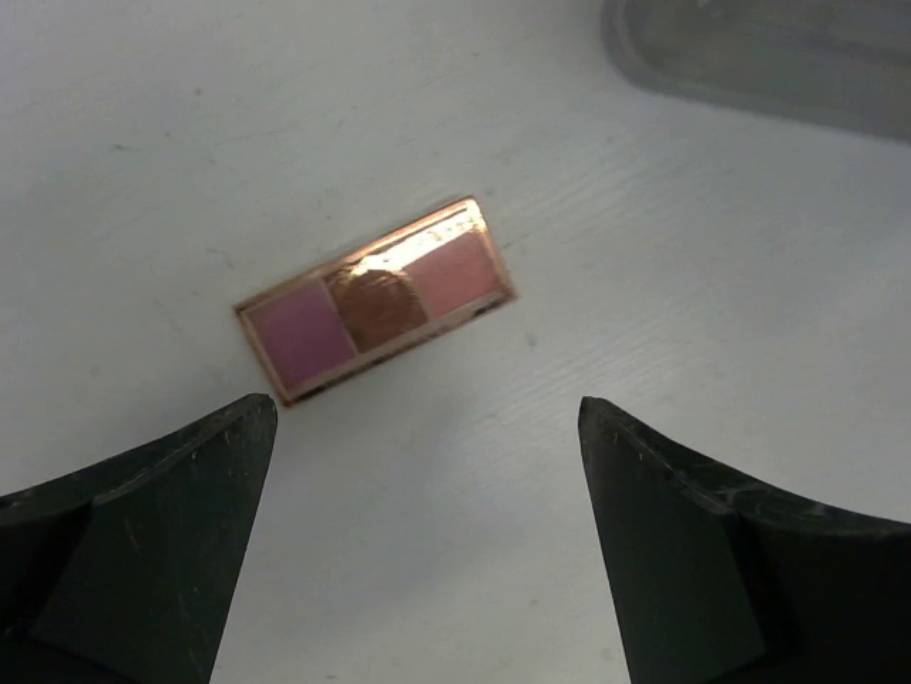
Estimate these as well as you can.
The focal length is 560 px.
will need to grip the colourful square palette, how wide is it
In centimeters, please.
4.5 centimeters
What is the maximum extent of the colourful square palette, in centimeters?
10.7 centimeters
